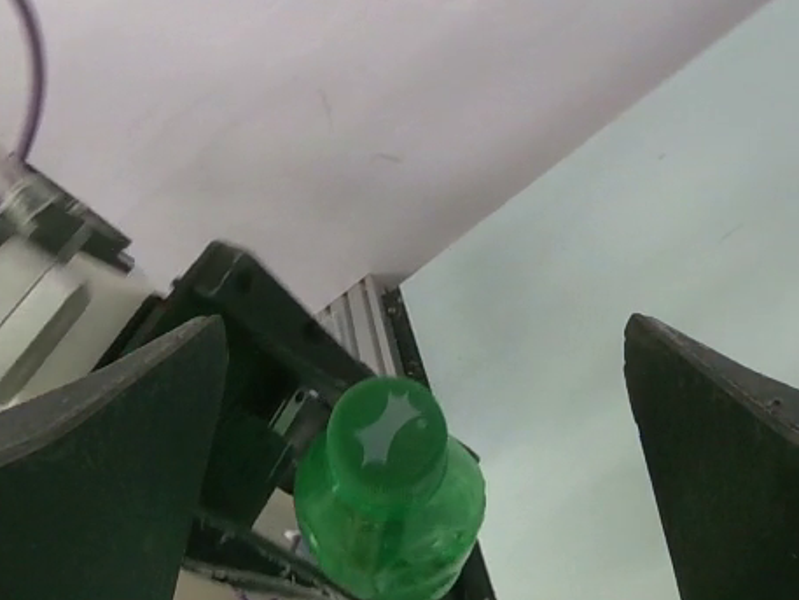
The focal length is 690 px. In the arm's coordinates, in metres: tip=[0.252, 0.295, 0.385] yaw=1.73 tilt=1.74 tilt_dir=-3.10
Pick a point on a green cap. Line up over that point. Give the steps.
Green cap: pixel (389, 431)
Going straight down, the gripper lands: below the image
Gap right in the image ≈ -0.029 m
Gap up in the image ≈ 0.001 m
Image right, in the arm's axes = (cos(yaw), sin(yaw)) = (cos(1.73), sin(1.73)) = (-0.159, 0.987)
Image up, in the arm's axes = (-sin(yaw), cos(yaw)) = (-0.987, -0.159)
Move = gap right × image right + gap up × image up = -0.029 × (-0.159, 0.987) + 0.001 × (-0.987, -0.159) = (0.004, -0.029) m
Goal = tip + move = (0.252, 0.295) + (0.004, -0.029) = (0.256, 0.266) m
Distance to move = √(0.004² + (-0.029)²) = 0.029 m
Lined up before the move (within 0.02 m)? 0.029 ≥ 0.02, so no
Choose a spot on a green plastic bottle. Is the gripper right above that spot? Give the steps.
Green plastic bottle: pixel (389, 494)
Going straight down, the gripper lands: below the image
Gap right in the image ≈ -0.038 m
Gap up in the image ≈ -0.008 m (measured in the arm's xy plane; from this camera angle, the point appears above the landing spot)
Image right, in the arm's axes = (cos(yaw), sin(yaw)) = (cos(1.73), sin(1.73)) = (-0.159, 0.987)
Image up, in the arm's axes = (-sin(yaw), cos(yaw)) = (-0.987, -0.159)
Move = gap right × image right + gap up × image up = -0.038 × (-0.159, 0.987) + (-0.008) × (-0.987, -0.159) = (0.014, -0.036) m
Goal = tip + move = (0.252, 0.295) + (0.014, -0.036) = (0.266, 0.259) m
Distance to move = √(0.014² + (-0.036)²) = 0.039 m
Lined up (within 0.02 m)? 0.039 ≥ 0.02, so no
